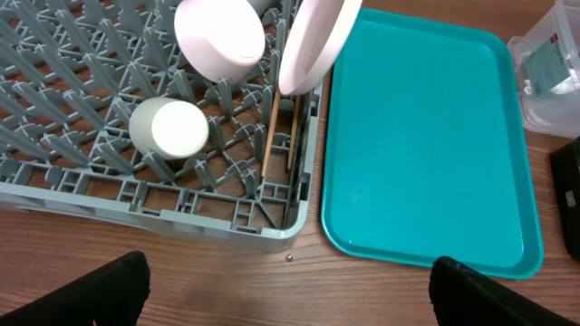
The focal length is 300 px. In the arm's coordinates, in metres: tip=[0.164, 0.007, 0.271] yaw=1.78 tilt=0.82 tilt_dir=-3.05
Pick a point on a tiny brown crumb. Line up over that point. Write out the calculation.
Tiny brown crumb: pixel (289, 258)
Spot straight below the gripper: (261, 273)
Offset right in the image ≈ 0.035 m
Offset up in the image ≈ 0.018 m
Image right, in the arm's axes = (cos(yaw), sin(yaw)) = (cos(1.78), sin(1.78)) = (-0.208, 0.978)
Image up, in the arm's axes = (-sin(yaw), cos(yaw)) = (-0.978, -0.208)
Move = offset right * image right + offset up * image up = 0.035 * (-0.208, 0.978) + 0.018 * (-0.978, -0.208) = (-0.025, 0.030) m
Goal = tip + move = (0.164, 0.007) + (-0.025, 0.030) = (0.139, 0.037) m
Distance to move = sqrt((-0.025)^2 + 0.030^2) = 0.039 m
Lined up already (within 0.02 m)? 0.039 >= 0.02, so no
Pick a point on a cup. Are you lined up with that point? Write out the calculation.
Cup: pixel (169, 129)
Spot straight below the gripper: (261, 273)
Offset right in the image ≈ -0.099 m
Offset up in the image ≈ 0.132 m
Image right, in the arm's axes = (cos(yaw), sin(yaw)) = (cos(1.78), sin(1.78)) = (-0.208, 0.978)
Image up, in the arm's axes = (-sin(yaw), cos(yaw)) = (-0.978, -0.208)
Move = offset right * image right + offset up * image up = -0.099 * (-0.208, 0.978) + 0.132 * (-0.978, -0.208) = (-0.109, -0.124) m
Goal = tip + move = (0.164, 0.007) + (-0.109, -0.124) = (0.055, -0.117) m
Distance to move = sqrt((-0.109)^2 + (-0.124)^2) = 0.165 m
Lined up (within 0.02 m)? 0.165 >= 0.02, so no
